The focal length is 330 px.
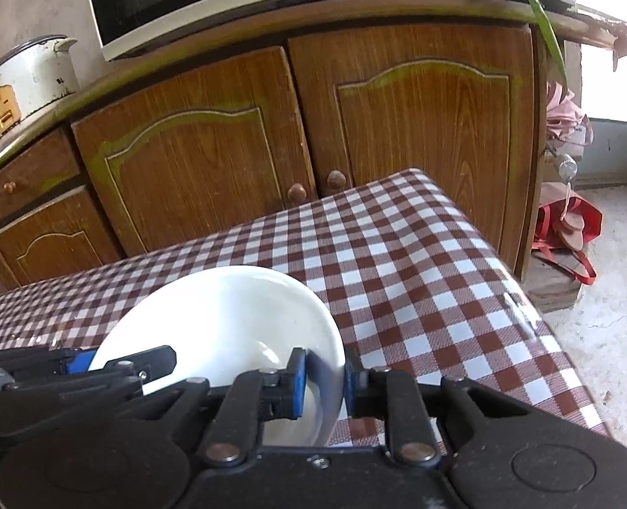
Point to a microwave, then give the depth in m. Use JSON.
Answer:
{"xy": [211, 1], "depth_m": 0.383}

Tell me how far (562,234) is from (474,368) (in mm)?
748

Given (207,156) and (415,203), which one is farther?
(207,156)

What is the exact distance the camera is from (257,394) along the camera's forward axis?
0.259 ft

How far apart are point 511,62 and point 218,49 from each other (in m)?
0.42

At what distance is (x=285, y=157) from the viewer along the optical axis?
18.17 inches

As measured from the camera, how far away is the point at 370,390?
0.310 feet

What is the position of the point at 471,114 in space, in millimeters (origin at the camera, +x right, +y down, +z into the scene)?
(231, -211, 421)

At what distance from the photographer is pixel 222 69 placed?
0.39 meters

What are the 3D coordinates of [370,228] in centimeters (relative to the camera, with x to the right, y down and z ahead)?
(5.8, -2.7, 33.6)

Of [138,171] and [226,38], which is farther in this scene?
[138,171]

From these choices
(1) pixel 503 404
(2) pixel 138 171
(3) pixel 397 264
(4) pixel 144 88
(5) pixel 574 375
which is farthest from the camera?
(2) pixel 138 171

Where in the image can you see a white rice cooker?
(27, 81)

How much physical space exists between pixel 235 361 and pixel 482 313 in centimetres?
16.5

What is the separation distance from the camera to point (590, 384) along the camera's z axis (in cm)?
49.7

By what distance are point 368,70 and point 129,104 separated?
13.60 inches

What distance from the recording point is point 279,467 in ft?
0.17

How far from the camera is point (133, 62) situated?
14.27 inches

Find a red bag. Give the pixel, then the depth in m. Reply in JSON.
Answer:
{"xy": [564, 234], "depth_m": 0.678}

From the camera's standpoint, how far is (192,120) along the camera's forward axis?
1.397 ft
